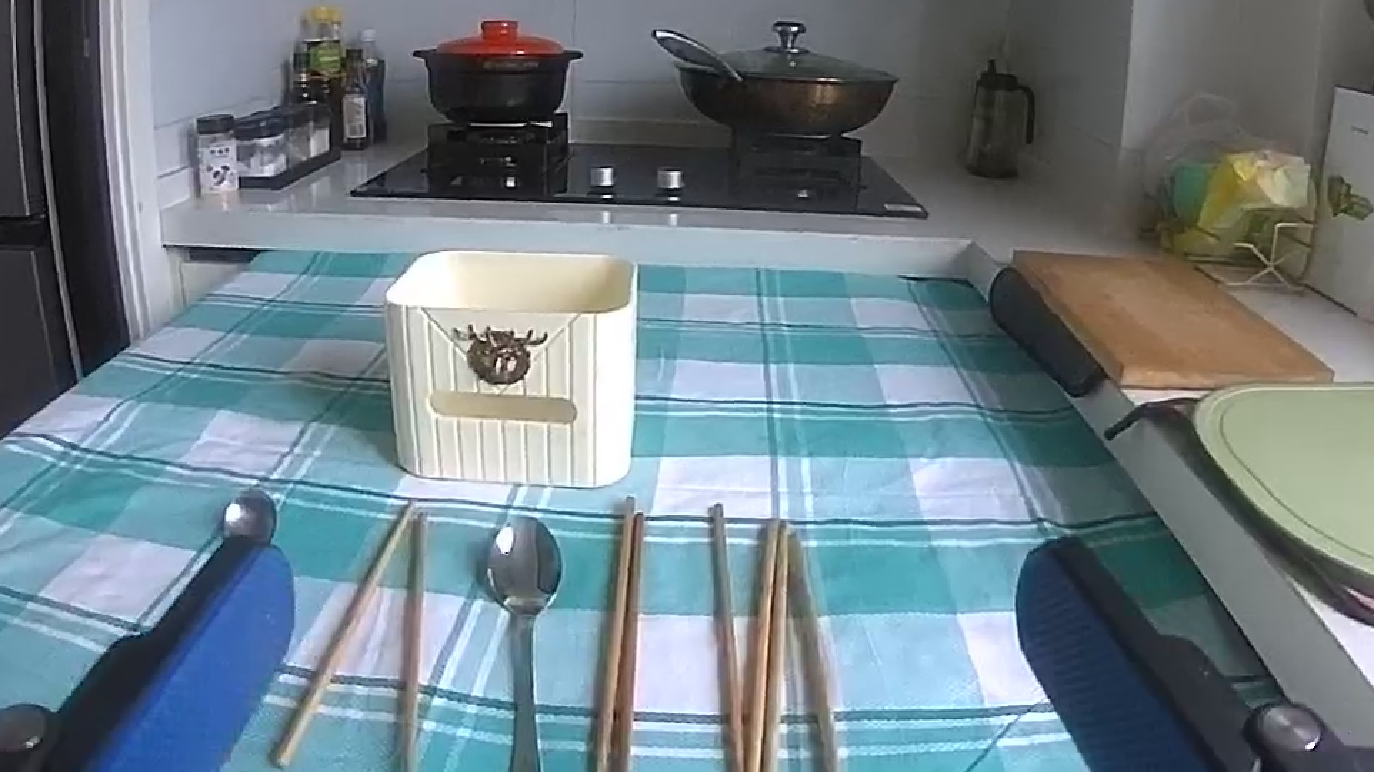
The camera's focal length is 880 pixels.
To reach where the cream ribbed plastic utensil holder seen at (510, 351) sits, must the red-lidded pot seen at (503, 74) move closer to the camera or farther from the camera?
A. closer
B. farther
-> A
Is the width of the cream ribbed plastic utensil holder seen at (510, 351) over 27 centimetres?
A. Yes
B. No
-> B
Determine whether the cream ribbed plastic utensil holder seen at (510, 351) is down or up from the red-lidded pot seen at (503, 74) in the image.
A. up
B. down
-> B
Toward which side of the frame must the chopstick seen at (407, 513) be moved to get to the wooden cutting board seen at (1153, 318)? Pick left or right.
A. right
B. left
-> A
Moving the wooden cutting board seen at (1153, 318) so it sits at the red-lidded pot seen at (503, 74): farther from the camera, or closer to the camera?
A. closer
B. farther
-> B
